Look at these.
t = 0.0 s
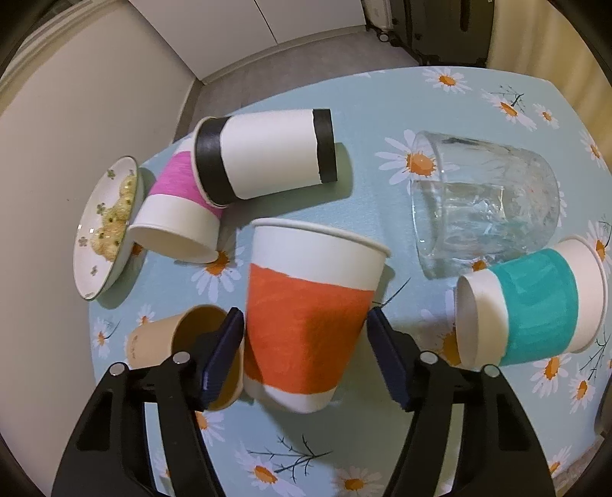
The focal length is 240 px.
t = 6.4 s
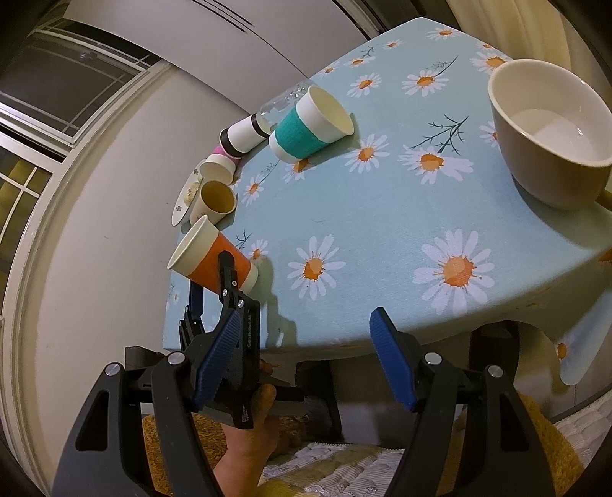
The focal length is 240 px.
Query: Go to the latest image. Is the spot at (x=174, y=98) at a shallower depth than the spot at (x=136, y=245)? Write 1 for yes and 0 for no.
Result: 0
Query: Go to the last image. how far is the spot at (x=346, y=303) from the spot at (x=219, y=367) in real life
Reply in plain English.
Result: The direct distance between the spot at (x=219, y=367) and the spot at (x=346, y=303) works out to 5.0 inches.
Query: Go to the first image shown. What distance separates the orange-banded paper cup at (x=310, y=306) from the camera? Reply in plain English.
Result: Relative to the camera, the orange-banded paper cup at (x=310, y=306) sits at a depth of 3.7 inches.
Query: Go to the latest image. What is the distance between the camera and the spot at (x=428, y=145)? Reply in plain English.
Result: The spot at (x=428, y=145) lies at roughly 7.0 inches from the camera.
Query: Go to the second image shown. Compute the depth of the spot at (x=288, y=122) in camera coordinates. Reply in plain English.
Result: The depth of the spot at (x=288, y=122) is 9.5 inches.
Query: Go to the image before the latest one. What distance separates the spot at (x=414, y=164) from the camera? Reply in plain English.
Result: Measured from the camera, the spot at (x=414, y=164) is 6.2 inches away.
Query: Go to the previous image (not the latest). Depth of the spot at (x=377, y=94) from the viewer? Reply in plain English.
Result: The camera sees the spot at (x=377, y=94) at a depth of 7.2 inches.
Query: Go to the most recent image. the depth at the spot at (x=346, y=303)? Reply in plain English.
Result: In camera coordinates, the spot at (x=346, y=303) has a depth of 7.5 inches.
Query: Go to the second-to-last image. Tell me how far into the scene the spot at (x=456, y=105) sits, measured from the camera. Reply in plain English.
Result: The spot at (x=456, y=105) lies at roughly 6.2 inches from the camera.
